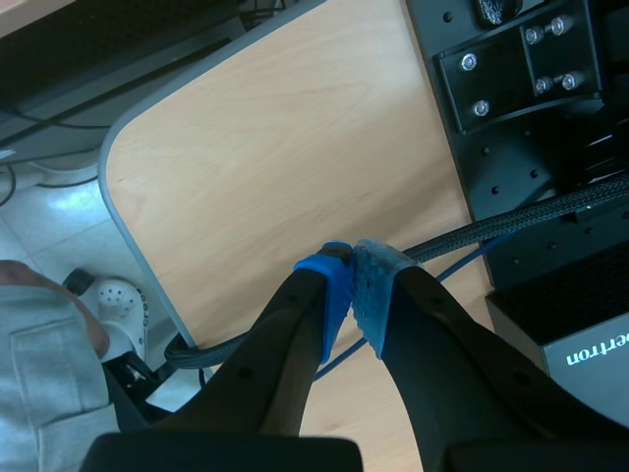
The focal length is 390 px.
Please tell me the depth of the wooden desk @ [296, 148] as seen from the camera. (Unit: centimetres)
Roughly 26.4 cm
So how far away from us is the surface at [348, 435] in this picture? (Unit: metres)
Roughly 0.339 m
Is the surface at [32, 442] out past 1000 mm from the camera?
No
